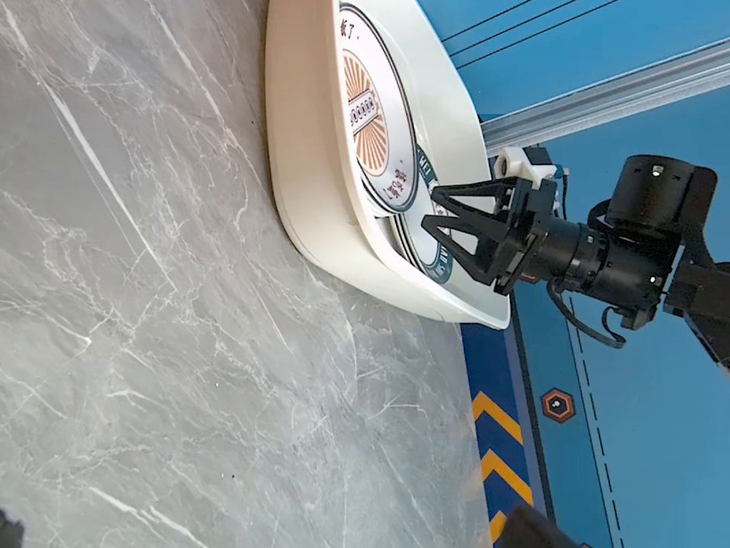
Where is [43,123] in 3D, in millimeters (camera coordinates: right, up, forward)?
(-167, 73, 232)

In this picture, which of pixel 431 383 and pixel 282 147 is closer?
pixel 282 147

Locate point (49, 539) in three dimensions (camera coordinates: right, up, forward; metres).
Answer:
(-0.141, -0.111, 0.207)

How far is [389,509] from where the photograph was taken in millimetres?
516

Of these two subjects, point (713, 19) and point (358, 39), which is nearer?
point (358, 39)

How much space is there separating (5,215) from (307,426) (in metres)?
0.271

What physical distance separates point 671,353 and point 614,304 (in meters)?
0.336

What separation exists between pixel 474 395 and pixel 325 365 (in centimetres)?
49.3

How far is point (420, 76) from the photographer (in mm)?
688

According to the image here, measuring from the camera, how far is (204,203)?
13.26 inches

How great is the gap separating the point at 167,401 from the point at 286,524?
0.457 feet

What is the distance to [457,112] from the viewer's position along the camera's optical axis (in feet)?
2.502

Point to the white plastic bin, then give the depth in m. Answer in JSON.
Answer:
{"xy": [299, 119], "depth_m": 0.383}

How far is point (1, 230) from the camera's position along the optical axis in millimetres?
205

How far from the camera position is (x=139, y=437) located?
0.850ft

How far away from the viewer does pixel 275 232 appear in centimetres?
41.2

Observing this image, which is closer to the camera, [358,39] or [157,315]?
[157,315]

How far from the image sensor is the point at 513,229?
0.498 metres
